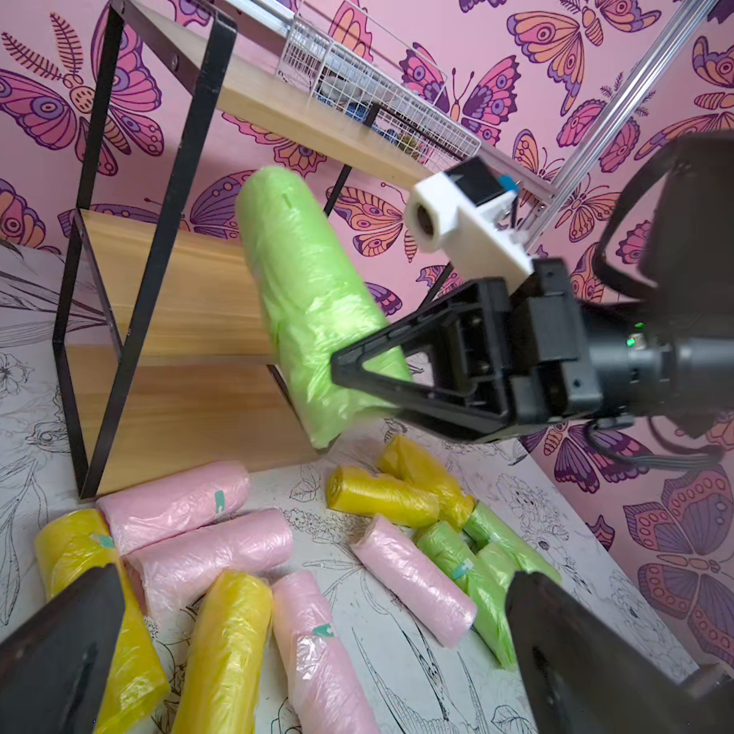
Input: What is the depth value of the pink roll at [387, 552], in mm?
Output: 445mm
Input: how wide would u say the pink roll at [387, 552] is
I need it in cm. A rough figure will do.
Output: 5cm
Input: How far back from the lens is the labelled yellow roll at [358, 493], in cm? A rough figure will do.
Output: 49cm
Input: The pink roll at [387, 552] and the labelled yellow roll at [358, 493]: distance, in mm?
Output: 70mm
